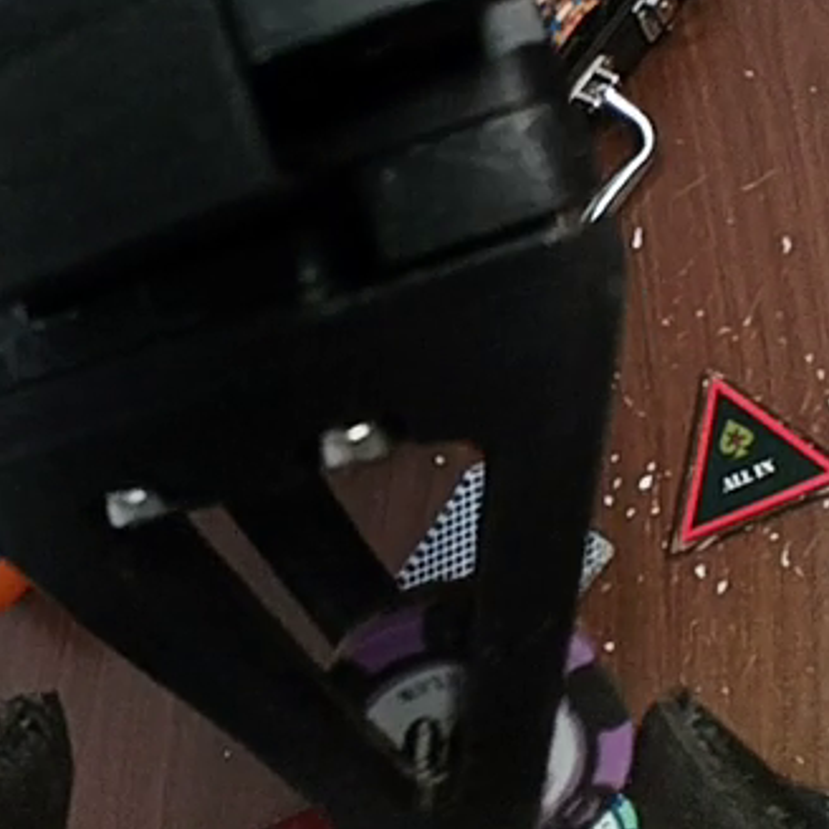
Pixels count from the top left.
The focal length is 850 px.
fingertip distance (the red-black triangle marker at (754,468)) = 21.9 centimeters
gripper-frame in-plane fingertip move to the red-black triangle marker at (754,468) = 13.6 centimeters right / 7.2 centimeters down
